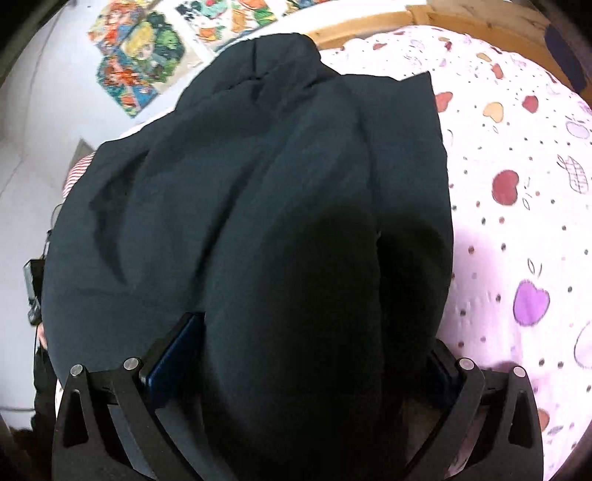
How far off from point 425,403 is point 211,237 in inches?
4.62

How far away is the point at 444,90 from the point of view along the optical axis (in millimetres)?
103

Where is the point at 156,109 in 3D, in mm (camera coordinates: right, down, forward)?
(-622, -610, 724)

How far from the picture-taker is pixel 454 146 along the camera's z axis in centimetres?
9.0

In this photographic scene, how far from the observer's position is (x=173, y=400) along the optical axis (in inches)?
2.51

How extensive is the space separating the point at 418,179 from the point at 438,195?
1.2 cm

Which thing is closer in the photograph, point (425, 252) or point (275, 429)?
point (275, 429)

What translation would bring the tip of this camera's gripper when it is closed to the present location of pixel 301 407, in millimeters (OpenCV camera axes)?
(0, 14, -69)

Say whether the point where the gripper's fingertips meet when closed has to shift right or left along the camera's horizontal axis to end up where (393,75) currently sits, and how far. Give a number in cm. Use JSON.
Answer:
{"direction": "right", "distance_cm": 7.8}

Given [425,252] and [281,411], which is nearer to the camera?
[281,411]

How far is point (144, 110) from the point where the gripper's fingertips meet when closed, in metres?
1.126

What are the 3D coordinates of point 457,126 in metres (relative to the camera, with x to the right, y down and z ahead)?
(0.089, -0.069, 0.091)

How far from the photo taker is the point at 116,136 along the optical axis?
0.826m

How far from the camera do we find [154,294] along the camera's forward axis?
0.107m

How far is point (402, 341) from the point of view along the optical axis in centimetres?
7.4

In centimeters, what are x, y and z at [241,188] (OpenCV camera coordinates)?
(-2.8, -2.9, 10.6)

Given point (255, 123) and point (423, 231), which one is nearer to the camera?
point (423, 231)

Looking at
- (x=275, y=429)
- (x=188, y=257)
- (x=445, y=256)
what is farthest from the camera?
(x=188, y=257)

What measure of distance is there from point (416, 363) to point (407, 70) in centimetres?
20.5

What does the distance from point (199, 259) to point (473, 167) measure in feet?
0.462

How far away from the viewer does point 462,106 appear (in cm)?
9.1

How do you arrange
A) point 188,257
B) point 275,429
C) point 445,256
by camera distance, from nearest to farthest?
point 275,429
point 445,256
point 188,257

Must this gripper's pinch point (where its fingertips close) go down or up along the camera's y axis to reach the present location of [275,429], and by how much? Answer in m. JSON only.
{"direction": "down", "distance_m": 0.023}

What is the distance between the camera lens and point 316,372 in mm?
65

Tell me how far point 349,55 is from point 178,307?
297 mm

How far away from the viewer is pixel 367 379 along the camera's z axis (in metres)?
0.063

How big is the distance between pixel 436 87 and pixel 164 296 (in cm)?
21.8
